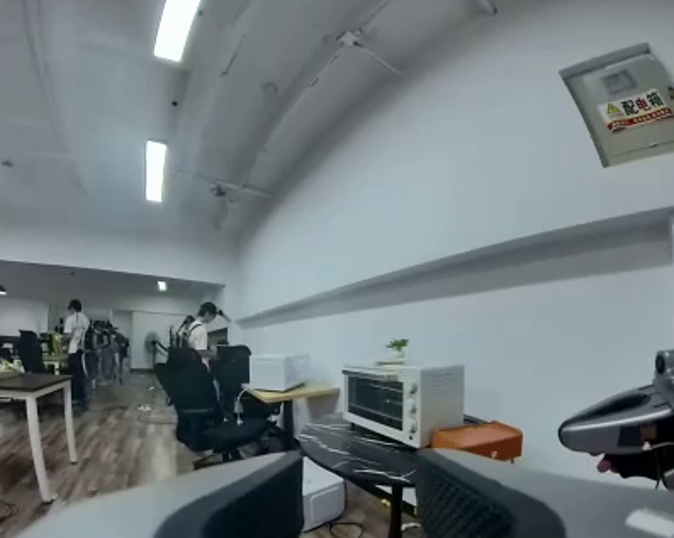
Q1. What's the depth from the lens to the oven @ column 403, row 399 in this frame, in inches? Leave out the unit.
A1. 28.2

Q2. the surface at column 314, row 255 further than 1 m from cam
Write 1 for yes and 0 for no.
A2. 1

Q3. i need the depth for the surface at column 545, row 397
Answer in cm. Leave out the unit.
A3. 75.7

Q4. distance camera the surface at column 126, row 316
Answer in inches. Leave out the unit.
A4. 161.5

